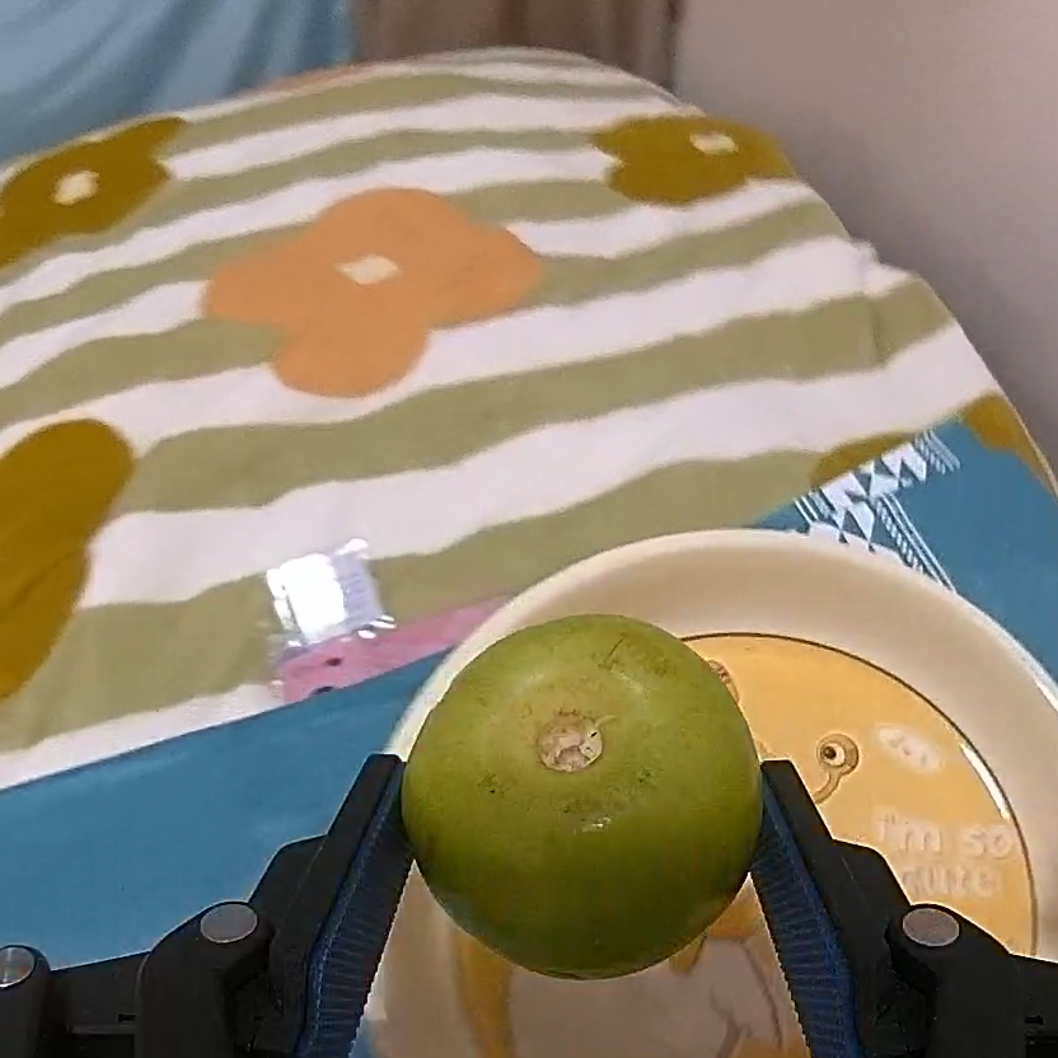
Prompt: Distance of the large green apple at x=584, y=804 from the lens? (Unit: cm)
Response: ~9.6 cm

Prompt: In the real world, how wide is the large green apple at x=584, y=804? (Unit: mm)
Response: ~51 mm

